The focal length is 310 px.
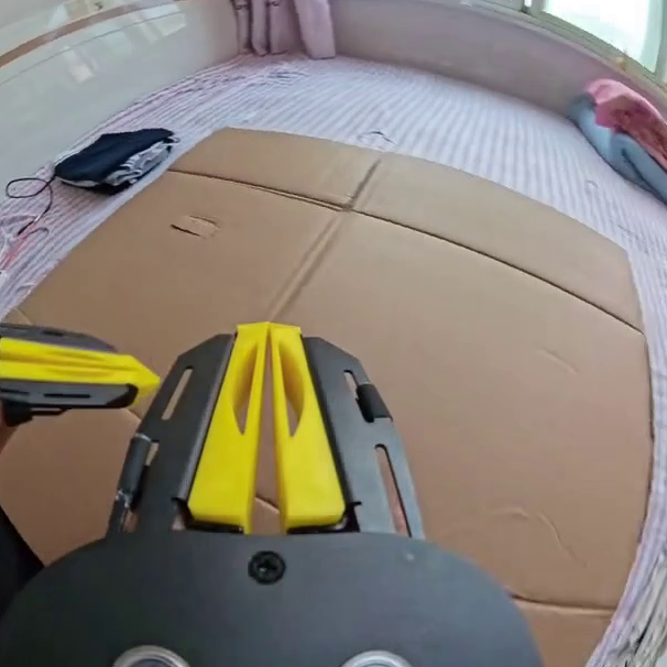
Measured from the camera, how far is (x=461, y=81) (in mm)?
1249

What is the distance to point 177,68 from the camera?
1043mm

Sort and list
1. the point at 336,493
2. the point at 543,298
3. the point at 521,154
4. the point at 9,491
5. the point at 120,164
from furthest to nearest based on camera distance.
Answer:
the point at 521,154
the point at 120,164
the point at 543,298
the point at 9,491
the point at 336,493

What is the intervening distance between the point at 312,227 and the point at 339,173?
0.205 m

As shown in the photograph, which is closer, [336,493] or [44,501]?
[336,493]

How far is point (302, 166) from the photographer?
671mm

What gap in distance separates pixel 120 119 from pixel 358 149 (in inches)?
38.92

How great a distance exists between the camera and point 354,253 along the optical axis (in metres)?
0.530

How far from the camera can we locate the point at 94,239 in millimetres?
530

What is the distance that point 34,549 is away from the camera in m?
0.223

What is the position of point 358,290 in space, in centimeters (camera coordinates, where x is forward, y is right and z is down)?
(48.8, 4.0, -6.8)

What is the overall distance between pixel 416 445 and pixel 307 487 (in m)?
0.338

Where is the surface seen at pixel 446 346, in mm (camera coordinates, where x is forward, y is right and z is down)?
(443, 165, 18)

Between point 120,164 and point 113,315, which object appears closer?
point 113,315

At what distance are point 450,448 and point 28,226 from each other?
3.689ft

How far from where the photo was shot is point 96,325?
0.418 meters

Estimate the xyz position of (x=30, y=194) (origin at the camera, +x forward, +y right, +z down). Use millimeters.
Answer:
(611, -959, -470)

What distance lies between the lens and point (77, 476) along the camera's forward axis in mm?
294

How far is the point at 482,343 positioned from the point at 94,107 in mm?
1525

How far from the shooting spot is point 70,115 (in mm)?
707

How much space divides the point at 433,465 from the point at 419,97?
1.313 meters

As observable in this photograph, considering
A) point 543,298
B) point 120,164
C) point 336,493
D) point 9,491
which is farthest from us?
point 120,164

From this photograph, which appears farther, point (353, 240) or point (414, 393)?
point (353, 240)
